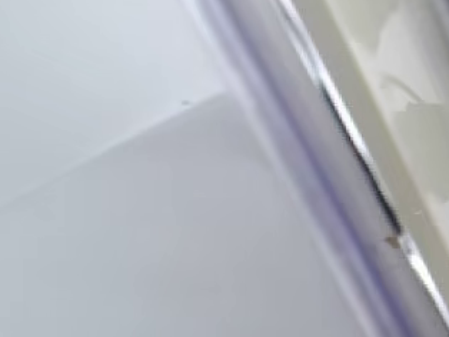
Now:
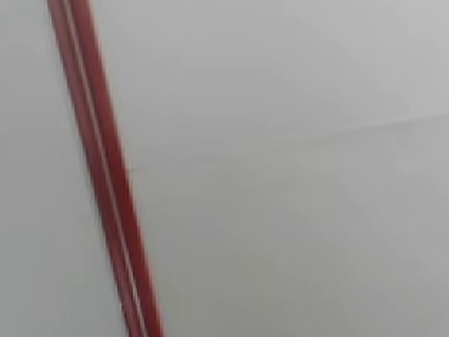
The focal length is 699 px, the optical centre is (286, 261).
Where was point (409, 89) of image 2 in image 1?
[9, 167]
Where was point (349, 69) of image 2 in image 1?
out of view
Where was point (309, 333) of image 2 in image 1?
out of view
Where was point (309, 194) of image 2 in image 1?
out of view
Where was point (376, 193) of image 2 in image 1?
[29, 267]
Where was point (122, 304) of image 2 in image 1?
out of view
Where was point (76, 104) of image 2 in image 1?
out of view
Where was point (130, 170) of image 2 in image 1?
out of view
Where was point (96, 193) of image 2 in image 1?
out of view
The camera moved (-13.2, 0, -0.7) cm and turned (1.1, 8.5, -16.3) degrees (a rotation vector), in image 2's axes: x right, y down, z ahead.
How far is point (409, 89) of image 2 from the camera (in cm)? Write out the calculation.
Match in image 1: (9, 167)
Lens distortion: small
Without the rotation = (9, 167) rotated by (-1.1, -8.5, 16.3) degrees = (-77, 80)
Shift in x = -77 - 409 = -486 px
Pixels from centre = -77 - 286 = -363 px
Depth = (focal length × move right - pixels from centre × move ahead) / shift = (699 × (-13.2) - (-363) × (-0.7)) / (-486) = (-9226.8 - 254.1) / (-486) = -9480.9 / (-486) = 19.5 cm
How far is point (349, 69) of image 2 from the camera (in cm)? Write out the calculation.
Match in image 1: out of view, so can't triangulate
Depth ≈ 19.5 cm
